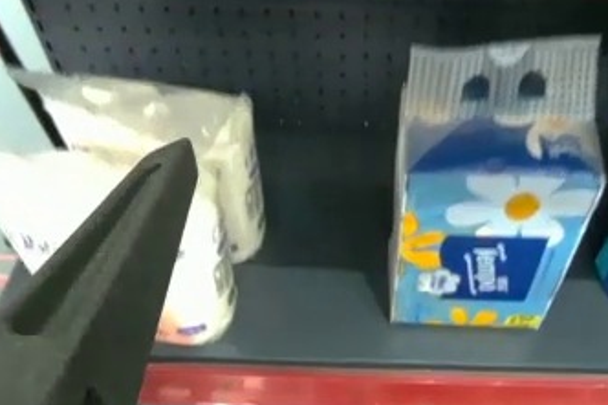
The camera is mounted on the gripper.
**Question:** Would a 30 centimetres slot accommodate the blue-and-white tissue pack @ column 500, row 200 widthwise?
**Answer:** Yes

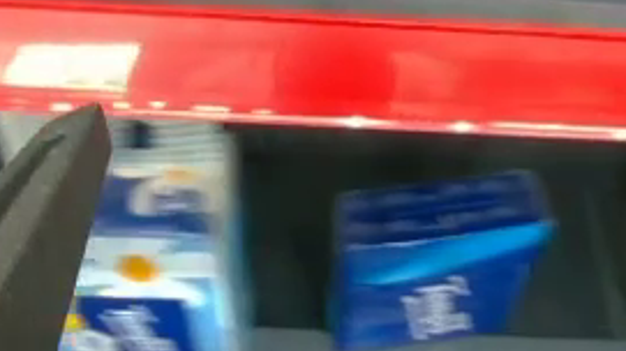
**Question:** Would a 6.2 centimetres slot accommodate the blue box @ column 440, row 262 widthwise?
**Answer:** No

